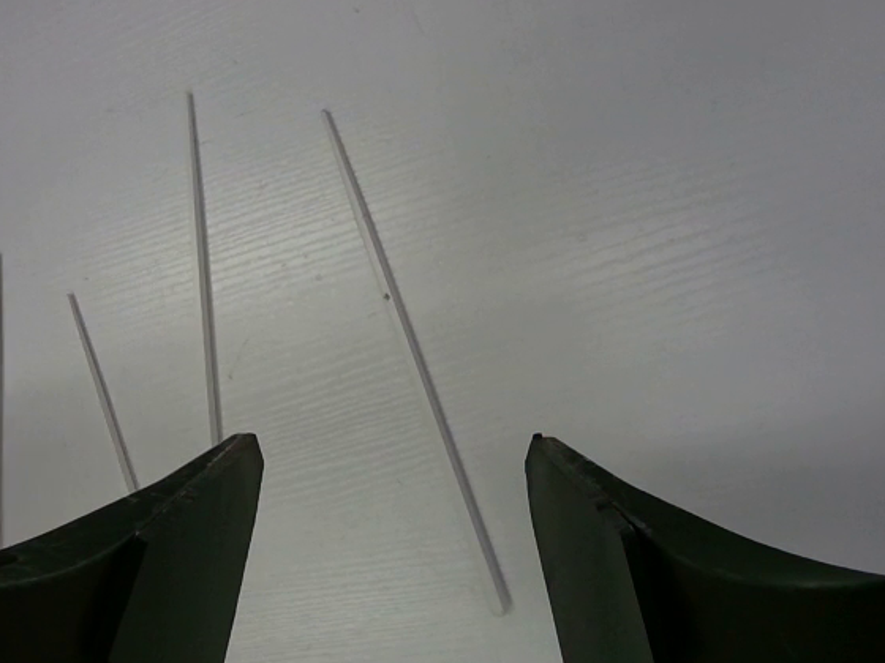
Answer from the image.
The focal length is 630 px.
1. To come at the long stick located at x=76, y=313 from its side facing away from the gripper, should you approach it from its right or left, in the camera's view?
Left
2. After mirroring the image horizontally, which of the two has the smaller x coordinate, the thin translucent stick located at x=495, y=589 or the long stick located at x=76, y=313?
The thin translucent stick
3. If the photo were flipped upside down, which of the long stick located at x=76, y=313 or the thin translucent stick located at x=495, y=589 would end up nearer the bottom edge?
The long stick
